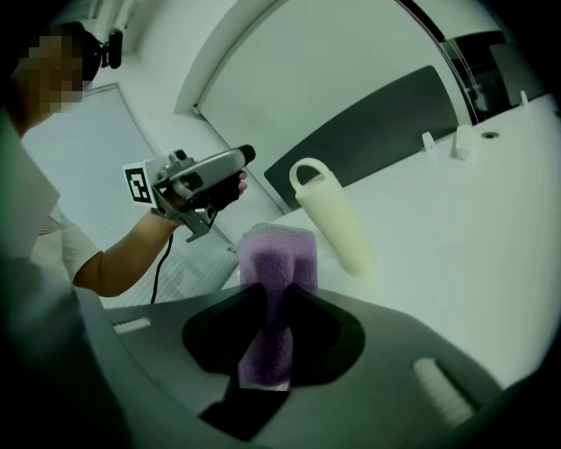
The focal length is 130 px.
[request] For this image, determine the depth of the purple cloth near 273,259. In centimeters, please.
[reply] 10.4 cm
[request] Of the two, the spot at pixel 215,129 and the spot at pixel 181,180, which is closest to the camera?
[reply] The spot at pixel 181,180
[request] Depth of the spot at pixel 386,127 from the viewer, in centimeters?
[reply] 30.7 cm
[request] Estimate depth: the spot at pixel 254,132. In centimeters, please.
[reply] 67.9 cm
